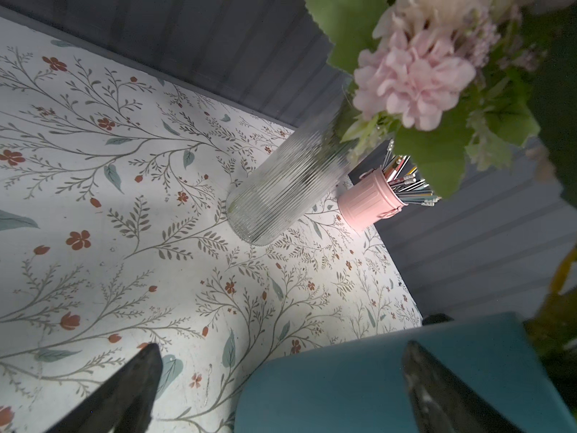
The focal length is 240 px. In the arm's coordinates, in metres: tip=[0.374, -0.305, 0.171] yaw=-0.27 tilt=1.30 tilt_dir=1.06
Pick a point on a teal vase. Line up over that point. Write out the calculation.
Teal vase: pixel (384, 375)
Going straight down, the gripper lands at: (150, 401)
Error right in the picture: about 0.086 m
Error up in the picture: about 0.004 m
Picture right, in the arm's axes = (cos(yaw), sin(yaw)) = (cos(-0.27), sin(-0.27)) = (0.964, -0.267)
Picture up, in the arm's axes = (-sin(yaw), cos(yaw)) = (0.267, 0.964)
Move = error right * picture right + error up * picture up = 0.086 * (0.964, -0.267) + 0.004 * (0.267, 0.964) = (0.084, -0.019) m
New position = tip + move = (0.374, -0.305) + (0.084, -0.019) = (0.458, -0.324) m
Length of the move = sqrt(0.084^2 + (-0.019)^2) = 0.086 m
Lined up before the move (within 0.02 m)? 0.086 >= 0.02, so no
